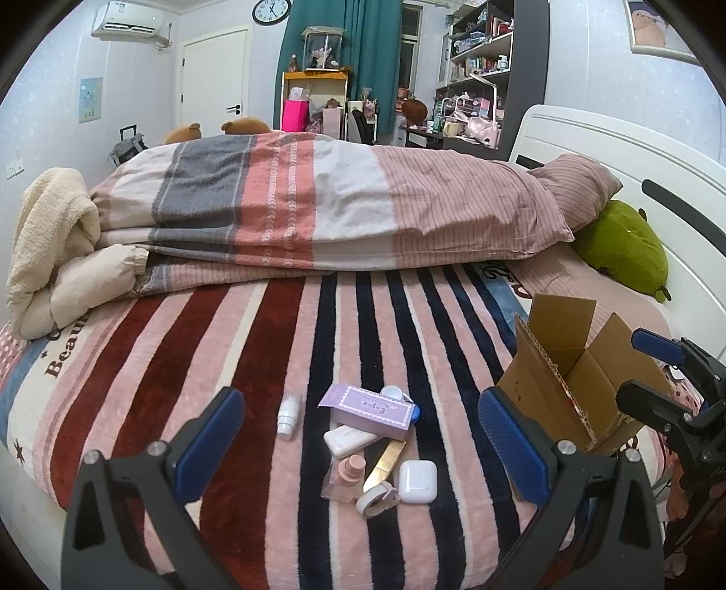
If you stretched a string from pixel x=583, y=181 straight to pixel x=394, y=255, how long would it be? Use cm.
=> About 53.6 cm.
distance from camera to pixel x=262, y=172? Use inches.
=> About 21.1 in.
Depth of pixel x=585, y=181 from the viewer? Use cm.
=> About 47.3 cm.
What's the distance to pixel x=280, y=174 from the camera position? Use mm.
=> About 544 mm.
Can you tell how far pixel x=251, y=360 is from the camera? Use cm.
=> About 37.6 cm.
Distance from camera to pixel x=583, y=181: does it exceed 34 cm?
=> Yes.
